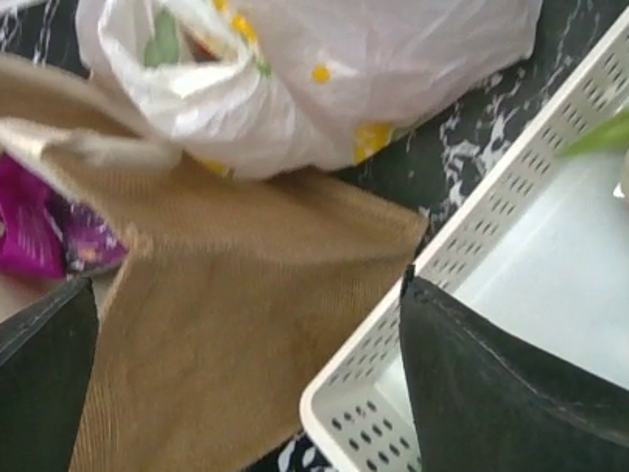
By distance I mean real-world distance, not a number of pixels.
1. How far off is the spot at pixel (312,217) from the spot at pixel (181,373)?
0.138 m
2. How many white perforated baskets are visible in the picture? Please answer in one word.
One
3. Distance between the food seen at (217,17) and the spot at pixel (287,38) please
0.046 m
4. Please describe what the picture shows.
The picture shows an open brown bag with shiny purple packaging inside, a white plastic bag with yellow markings, and a white perforated basket on a dark marbled surface, with dark gripper fingers at the lower edge.
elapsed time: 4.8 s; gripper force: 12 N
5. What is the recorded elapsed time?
The recorded elapsed time is 4.8 s.
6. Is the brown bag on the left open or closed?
The brown bag is open.
